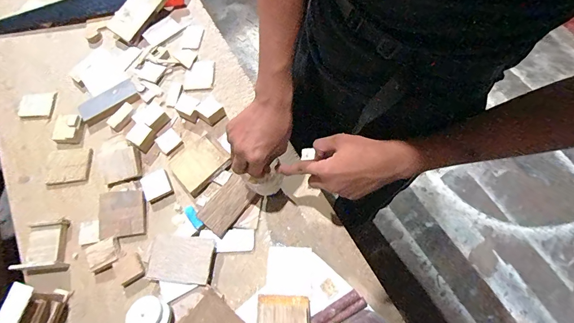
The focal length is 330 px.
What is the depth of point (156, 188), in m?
0.60
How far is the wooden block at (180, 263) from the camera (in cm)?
54.4
